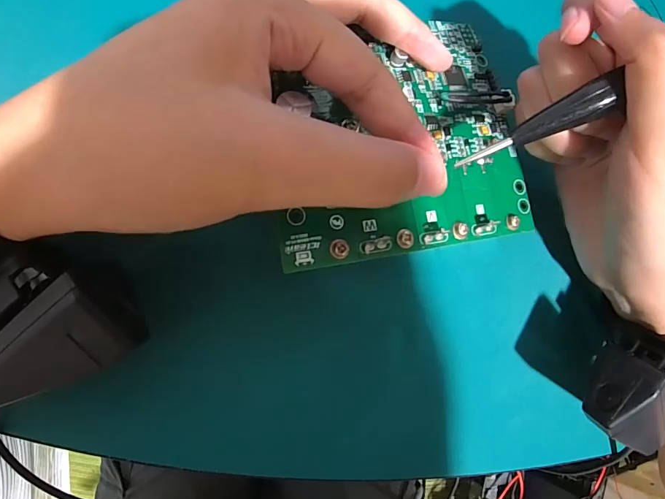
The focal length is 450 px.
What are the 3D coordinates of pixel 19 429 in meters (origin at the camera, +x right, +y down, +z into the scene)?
(-0.121, 0.072, 0.135)

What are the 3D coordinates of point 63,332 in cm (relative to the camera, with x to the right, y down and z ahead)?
(-7.3, 2.3, 10.6)

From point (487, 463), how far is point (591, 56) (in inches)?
6.81

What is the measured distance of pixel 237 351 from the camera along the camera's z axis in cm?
16.1

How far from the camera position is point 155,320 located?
15.2 cm

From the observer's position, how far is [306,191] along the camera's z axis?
0.107m

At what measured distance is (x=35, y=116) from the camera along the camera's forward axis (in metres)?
0.083

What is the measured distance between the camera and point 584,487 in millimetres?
672

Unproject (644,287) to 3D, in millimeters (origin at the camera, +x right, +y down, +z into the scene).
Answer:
(124, 14, 146)

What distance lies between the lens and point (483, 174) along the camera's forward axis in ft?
0.579

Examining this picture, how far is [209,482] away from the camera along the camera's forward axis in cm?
41.1

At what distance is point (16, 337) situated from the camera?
4.06 inches

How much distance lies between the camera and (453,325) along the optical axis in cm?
18.4

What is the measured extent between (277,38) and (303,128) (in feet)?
0.096
